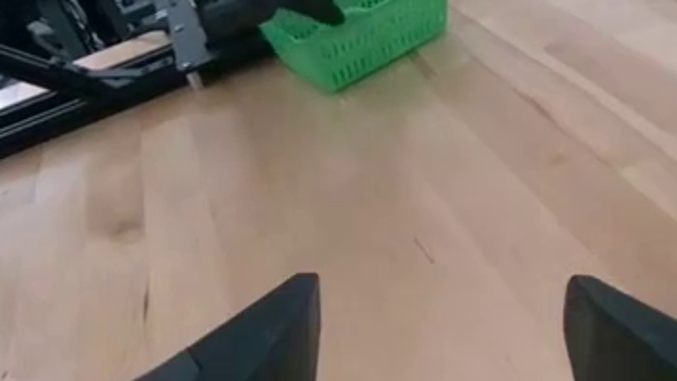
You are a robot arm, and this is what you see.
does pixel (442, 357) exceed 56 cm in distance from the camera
Nope.

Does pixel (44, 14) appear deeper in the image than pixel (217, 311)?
Yep.

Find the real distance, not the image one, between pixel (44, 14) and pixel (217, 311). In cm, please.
183.2 cm.

